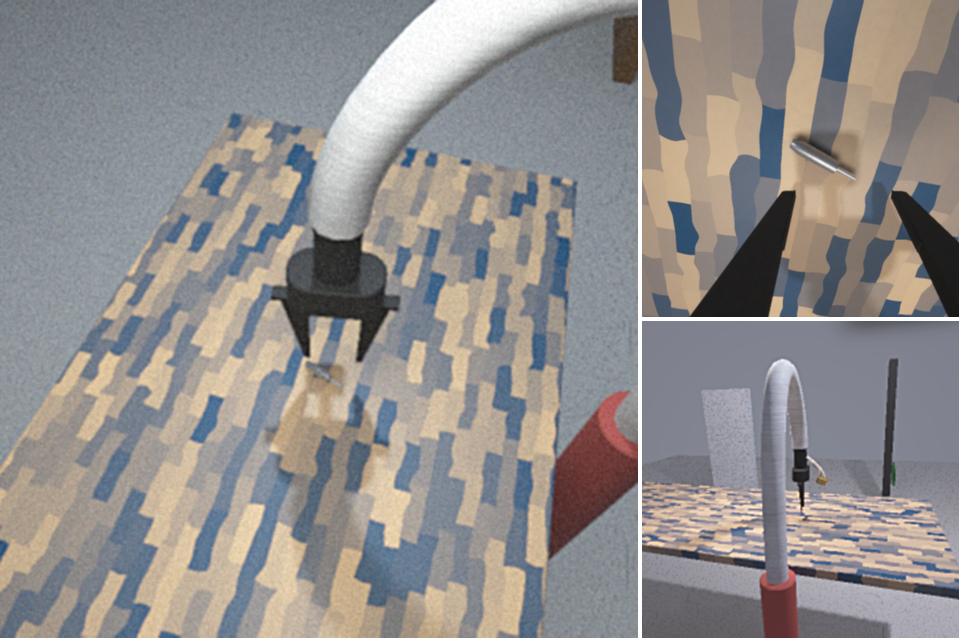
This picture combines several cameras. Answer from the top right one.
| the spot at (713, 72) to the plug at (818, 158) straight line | 9.0 cm |
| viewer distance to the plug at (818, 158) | 14.6 cm |
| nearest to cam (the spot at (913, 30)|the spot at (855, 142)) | the spot at (913, 30) |
